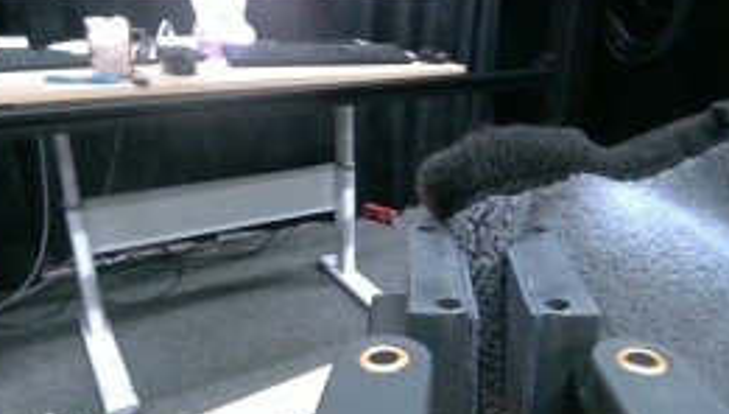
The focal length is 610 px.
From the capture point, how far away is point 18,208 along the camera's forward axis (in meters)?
1.75

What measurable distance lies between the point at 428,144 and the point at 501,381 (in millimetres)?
2331

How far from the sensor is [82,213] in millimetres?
1488

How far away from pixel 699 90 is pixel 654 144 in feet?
4.14

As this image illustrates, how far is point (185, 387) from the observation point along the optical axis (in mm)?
1435

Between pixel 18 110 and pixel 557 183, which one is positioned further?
pixel 18 110

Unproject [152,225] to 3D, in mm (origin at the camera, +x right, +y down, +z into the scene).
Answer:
(-546, 49, 1617)

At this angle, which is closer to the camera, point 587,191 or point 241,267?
point 587,191

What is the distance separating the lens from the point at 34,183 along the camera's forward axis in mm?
1747

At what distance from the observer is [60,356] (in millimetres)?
1548

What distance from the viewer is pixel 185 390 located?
4.685ft

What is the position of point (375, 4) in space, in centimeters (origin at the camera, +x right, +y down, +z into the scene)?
(4.4, -70.1, 212.3)

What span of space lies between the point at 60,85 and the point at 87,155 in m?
0.67

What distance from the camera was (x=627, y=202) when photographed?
0.15m

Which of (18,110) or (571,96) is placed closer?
(18,110)

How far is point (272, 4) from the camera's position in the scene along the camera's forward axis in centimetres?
172.9

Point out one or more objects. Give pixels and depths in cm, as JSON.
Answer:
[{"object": "fluffy cloth", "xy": [694, 272], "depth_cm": 14.4}]

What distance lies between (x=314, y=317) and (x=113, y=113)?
90.8cm
